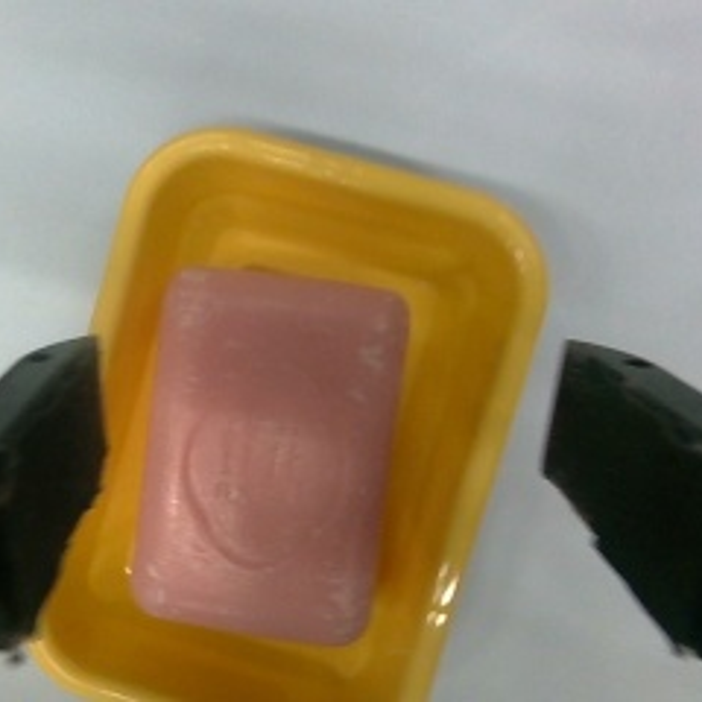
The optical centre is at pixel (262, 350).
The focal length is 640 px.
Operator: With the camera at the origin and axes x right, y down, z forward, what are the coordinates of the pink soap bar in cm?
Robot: 0.4, -0.1, 12.9
